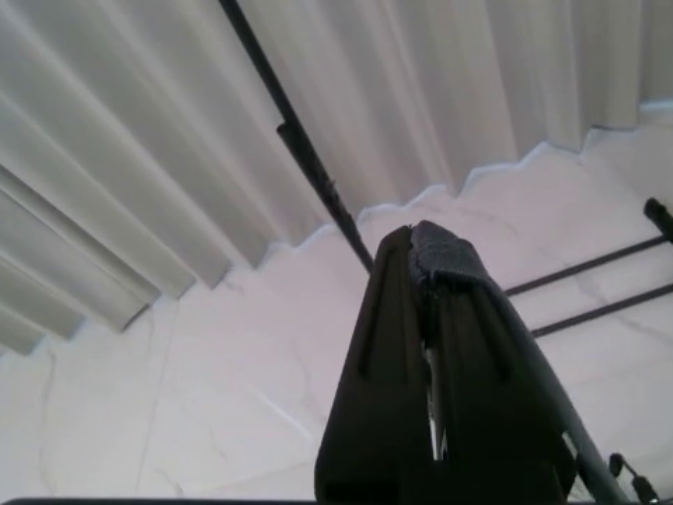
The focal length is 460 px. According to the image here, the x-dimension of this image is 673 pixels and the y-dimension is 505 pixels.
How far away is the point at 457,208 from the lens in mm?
1488

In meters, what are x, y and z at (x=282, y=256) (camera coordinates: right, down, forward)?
(-0.193, 0.013, 1.695)

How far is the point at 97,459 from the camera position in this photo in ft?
4.70

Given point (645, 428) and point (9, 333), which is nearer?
point (645, 428)

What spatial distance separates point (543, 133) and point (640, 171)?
325 mm

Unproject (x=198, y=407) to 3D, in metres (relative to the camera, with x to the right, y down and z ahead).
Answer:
(-0.410, 0.466, 1.398)

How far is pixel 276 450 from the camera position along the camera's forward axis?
3.924 feet

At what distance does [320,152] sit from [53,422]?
1282 millimetres

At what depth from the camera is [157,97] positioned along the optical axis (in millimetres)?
1299

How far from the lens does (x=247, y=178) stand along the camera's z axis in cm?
149.4

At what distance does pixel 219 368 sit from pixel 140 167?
2.168ft

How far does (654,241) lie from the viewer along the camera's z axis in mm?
1097

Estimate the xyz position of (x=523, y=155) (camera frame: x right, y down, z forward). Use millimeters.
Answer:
(634, -330, 1485)

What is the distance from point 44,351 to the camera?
189.4 cm

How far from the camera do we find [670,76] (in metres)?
1.32

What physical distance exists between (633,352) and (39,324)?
6.547ft

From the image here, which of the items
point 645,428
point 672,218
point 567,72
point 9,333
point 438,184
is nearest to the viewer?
point 645,428

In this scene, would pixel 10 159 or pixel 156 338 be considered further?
pixel 156 338

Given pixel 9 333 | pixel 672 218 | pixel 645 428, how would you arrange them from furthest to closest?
pixel 9 333 → pixel 672 218 → pixel 645 428

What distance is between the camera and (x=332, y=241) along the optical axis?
163.1 centimetres

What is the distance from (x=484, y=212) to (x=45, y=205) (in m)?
1.38

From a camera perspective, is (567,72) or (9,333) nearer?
(567,72)

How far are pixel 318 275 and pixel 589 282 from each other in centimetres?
83.6
